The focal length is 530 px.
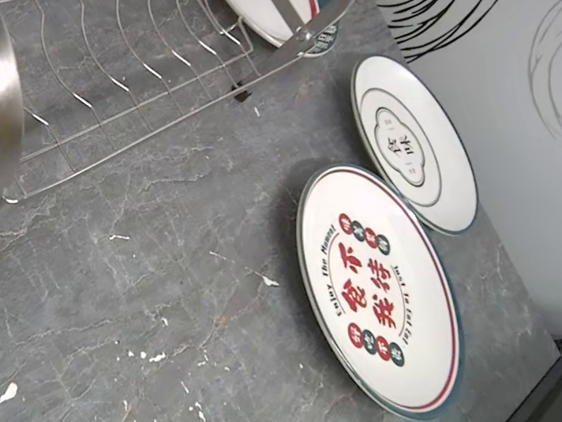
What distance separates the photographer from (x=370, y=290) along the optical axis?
0.511m

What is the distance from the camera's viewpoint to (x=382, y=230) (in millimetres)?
557

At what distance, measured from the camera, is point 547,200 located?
781 mm

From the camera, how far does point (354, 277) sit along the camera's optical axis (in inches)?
19.70

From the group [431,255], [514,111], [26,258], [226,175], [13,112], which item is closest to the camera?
[13,112]

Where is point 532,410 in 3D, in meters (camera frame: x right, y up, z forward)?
(0.224, -0.178, 0.638)

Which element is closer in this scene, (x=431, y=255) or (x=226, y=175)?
(x=226, y=175)

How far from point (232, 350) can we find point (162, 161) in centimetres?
13.3

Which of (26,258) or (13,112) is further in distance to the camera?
(26,258)

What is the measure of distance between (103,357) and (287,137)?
0.922 feet

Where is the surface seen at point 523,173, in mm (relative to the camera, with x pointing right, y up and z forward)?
(275, 46, 787)

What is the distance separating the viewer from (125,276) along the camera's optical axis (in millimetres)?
328

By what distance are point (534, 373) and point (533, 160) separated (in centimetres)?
23.9

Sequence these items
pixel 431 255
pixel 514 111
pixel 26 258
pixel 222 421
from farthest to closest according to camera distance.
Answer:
pixel 514 111
pixel 431 255
pixel 222 421
pixel 26 258

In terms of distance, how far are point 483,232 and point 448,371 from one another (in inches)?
9.63

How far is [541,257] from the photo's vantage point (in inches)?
31.30

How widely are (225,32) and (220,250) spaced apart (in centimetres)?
20.7

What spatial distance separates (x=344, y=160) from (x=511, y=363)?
0.261m

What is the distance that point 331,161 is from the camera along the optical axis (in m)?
0.554

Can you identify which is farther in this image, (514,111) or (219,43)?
(514,111)

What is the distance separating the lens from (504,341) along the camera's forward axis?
0.662 metres

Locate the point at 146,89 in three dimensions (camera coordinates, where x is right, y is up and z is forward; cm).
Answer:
(-10.2, 8.7, 39.9)

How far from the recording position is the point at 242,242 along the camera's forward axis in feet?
1.381
